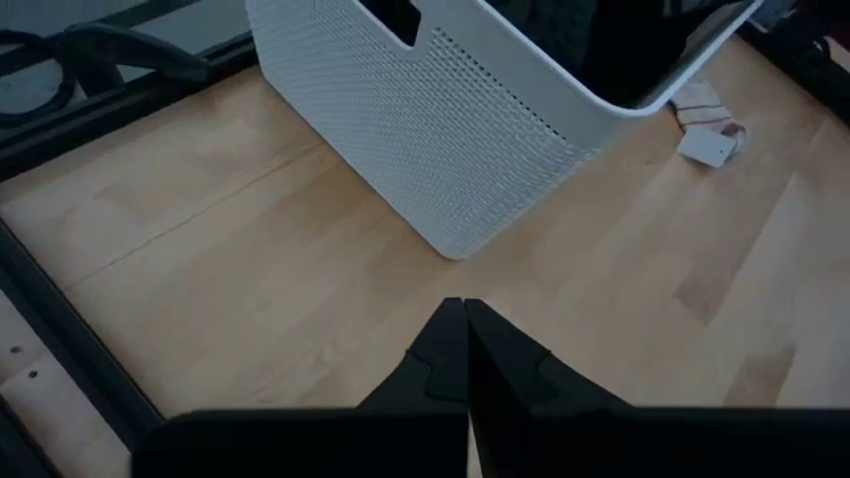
Using the camera axes x right, y down, z forward, what are the x, y, z coordinates of the small white label in cm? 32.2, -11.1, 49.1
